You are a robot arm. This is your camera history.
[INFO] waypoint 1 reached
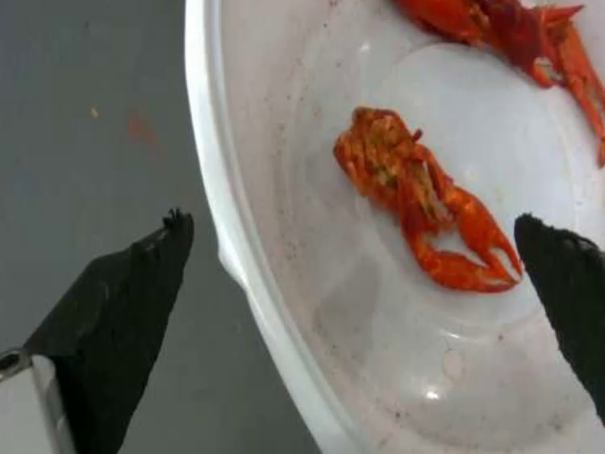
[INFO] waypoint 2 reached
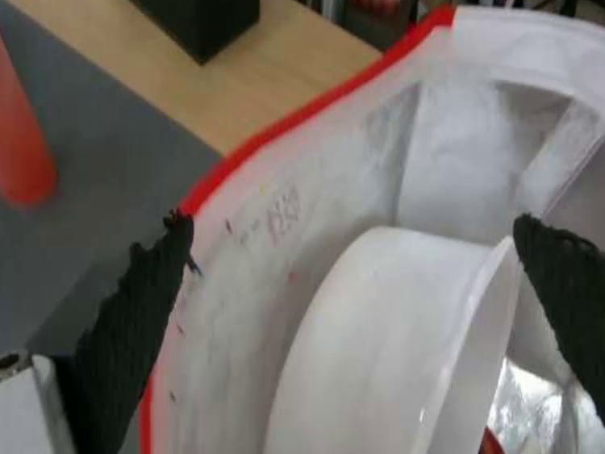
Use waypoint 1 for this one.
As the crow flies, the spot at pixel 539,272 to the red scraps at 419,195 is 0.06 m.
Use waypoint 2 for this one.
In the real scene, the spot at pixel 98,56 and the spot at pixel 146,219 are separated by 0.23 m, point to point.
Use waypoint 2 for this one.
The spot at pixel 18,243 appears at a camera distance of 0.43 m.
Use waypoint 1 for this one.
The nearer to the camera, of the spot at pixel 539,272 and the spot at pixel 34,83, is the spot at pixel 539,272.
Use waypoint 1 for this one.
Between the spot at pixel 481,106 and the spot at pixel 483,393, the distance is 0.11 m.
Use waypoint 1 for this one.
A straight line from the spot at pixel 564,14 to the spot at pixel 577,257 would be 0.15 m long.
